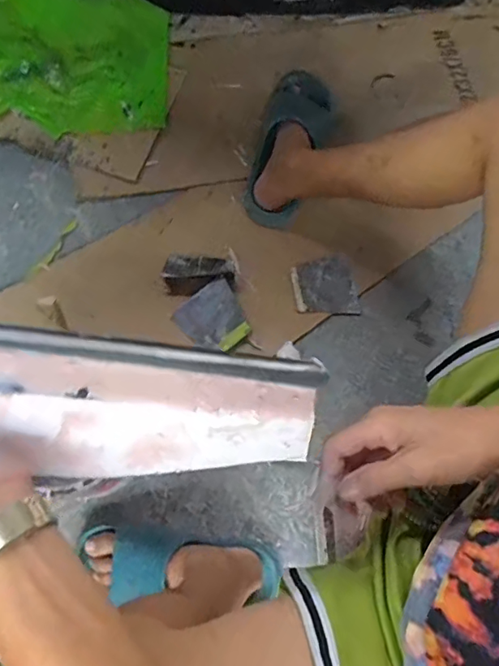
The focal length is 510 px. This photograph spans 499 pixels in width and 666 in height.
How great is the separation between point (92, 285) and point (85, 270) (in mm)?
25

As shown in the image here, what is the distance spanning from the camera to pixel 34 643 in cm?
25.0

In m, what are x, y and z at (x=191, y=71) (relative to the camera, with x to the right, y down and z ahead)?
(-0.108, -0.490, 0.934)

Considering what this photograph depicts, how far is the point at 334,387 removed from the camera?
78.5 centimetres

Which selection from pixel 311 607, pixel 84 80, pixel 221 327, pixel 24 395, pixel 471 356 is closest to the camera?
pixel 24 395

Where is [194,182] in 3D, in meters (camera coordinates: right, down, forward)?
(-0.094, -0.257, 0.858)

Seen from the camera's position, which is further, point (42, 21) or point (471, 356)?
point (42, 21)

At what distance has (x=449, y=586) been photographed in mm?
352

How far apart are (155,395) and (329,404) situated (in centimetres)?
49.4

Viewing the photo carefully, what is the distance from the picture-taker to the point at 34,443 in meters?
0.322

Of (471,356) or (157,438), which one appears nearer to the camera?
(157,438)

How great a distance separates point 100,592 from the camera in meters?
0.286

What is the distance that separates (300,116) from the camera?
0.877 m

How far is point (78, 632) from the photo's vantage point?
26.1 centimetres

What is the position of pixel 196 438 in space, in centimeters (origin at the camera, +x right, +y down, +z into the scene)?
(-3.5, 6.9, 33.4)

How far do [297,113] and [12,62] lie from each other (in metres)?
0.516

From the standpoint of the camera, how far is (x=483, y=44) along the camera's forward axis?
0.966 m

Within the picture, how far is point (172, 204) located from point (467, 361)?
0.548m

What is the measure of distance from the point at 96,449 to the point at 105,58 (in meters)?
0.815

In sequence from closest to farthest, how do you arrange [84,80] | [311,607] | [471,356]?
[311,607]
[471,356]
[84,80]

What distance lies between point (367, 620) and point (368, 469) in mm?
126

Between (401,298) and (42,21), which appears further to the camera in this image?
(42,21)

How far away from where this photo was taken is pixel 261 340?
78.7 centimetres
